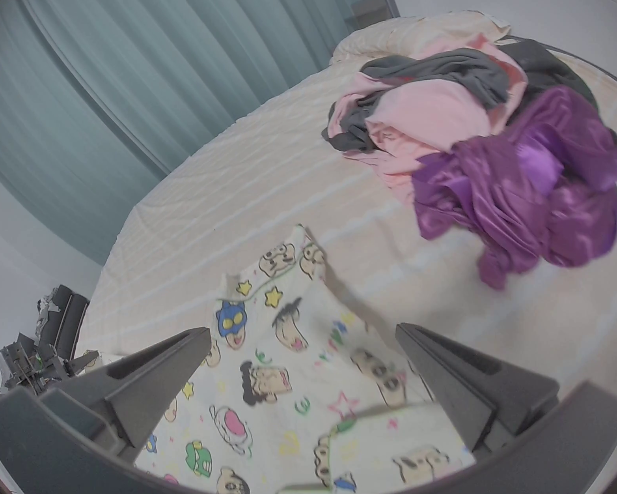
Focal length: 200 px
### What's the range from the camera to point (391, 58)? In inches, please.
8.0 in

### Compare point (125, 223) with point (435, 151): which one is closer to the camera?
point (435, 151)

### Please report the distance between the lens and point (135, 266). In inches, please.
19.8 in

